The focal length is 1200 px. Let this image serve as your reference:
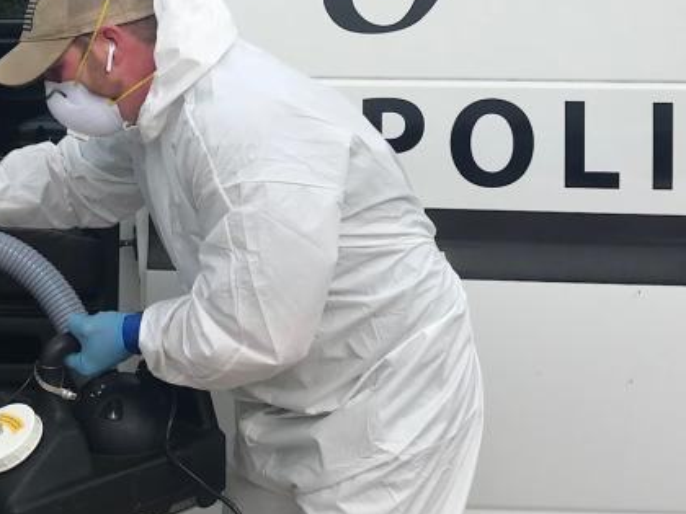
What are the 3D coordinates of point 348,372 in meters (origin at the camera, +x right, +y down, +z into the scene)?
(0.01, 0.19, 2.06)

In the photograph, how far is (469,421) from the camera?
85.6 inches

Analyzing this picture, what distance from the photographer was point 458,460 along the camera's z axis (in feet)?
7.11

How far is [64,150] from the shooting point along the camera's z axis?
2.41 meters

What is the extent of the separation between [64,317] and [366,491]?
65cm

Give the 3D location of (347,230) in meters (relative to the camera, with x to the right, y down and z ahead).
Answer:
(0.01, -0.04, 2.00)

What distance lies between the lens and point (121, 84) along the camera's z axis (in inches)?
78.8

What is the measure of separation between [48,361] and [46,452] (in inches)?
6.6

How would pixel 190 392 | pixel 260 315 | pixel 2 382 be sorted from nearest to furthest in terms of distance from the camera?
pixel 260 315, pixel 190 392, pixel 2 382

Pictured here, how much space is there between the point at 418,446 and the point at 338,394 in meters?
0.16

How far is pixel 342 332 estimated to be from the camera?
6.69 feet

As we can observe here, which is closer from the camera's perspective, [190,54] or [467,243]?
[190,54]

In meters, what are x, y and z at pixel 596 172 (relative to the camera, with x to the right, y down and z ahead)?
(0.48, -0.16, 2.30)

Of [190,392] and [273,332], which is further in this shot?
[190,392]

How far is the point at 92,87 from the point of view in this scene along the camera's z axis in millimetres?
2010

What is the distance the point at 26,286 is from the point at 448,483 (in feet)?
2.86

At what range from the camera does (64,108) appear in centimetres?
203

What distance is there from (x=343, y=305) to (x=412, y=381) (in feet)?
0.59

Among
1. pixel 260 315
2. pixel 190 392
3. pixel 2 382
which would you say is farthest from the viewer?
pixel 2 382

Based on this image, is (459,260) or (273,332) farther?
(459,260)

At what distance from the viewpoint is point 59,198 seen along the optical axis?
2390 millimetres

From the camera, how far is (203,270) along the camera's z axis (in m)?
1.93

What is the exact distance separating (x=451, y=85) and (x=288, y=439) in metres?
0.73
